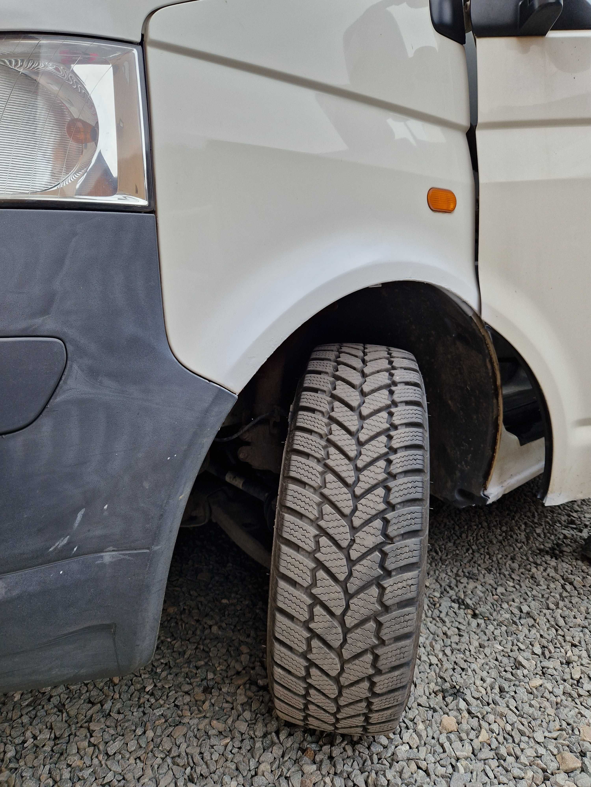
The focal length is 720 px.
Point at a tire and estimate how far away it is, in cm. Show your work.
Position in the image: (349, 542)
Opposite edges: (336, 731), (365, 347)
Apparent size = √((365 - 336)² + (731 - 347)²) = 385 px
Actual size ≈ 64.0 cm
Depth = focal length · actual size / apparent size = 720 · 64.0 / 385 = 119.7 cm
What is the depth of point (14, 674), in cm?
97.7
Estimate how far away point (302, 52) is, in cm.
104.0
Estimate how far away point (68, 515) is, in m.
0.94
